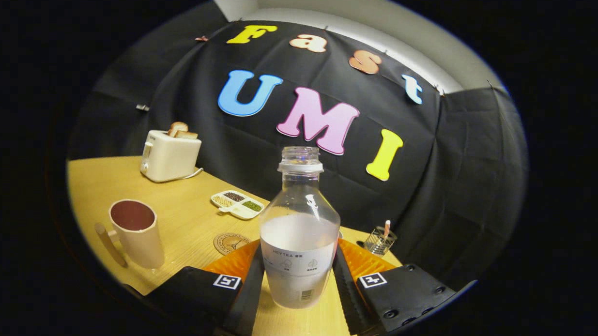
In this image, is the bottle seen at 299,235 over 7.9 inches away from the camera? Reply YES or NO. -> NO.
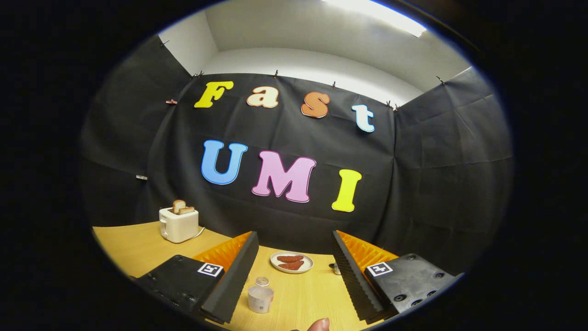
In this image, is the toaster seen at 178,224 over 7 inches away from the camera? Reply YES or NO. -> YES.
